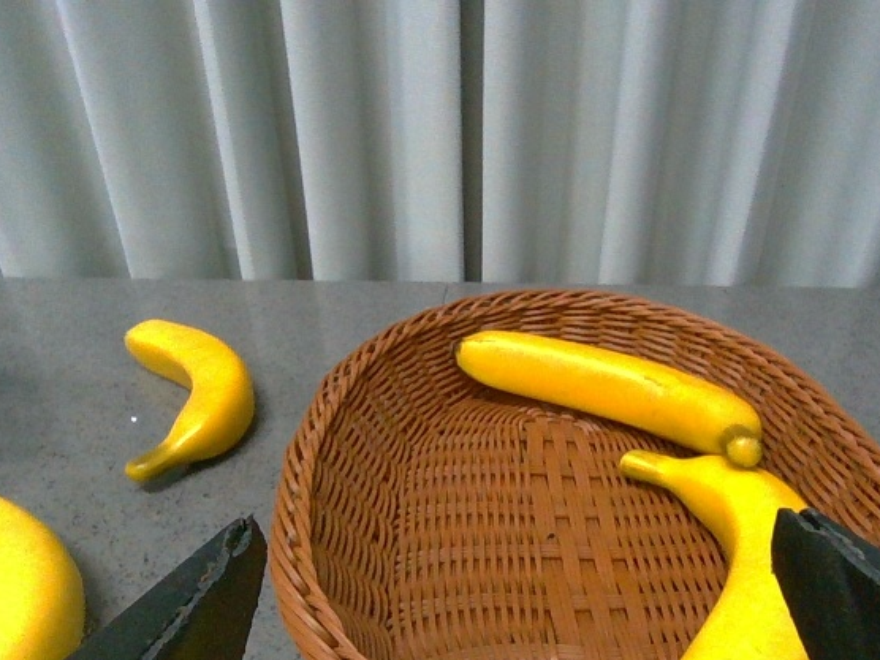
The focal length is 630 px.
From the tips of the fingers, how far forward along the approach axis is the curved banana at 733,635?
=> ~6.9 cm
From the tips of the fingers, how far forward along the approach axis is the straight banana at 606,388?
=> ~24.2 cm
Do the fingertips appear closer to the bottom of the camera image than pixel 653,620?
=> no
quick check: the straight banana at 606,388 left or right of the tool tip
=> right
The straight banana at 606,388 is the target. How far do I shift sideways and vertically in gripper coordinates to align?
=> right: 8.3 cm and down: 11.5 cm
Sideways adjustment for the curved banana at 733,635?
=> right: 9.0 cm
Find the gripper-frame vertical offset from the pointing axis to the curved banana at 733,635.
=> down: 11.2 cm
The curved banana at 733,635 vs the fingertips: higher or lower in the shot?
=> lower
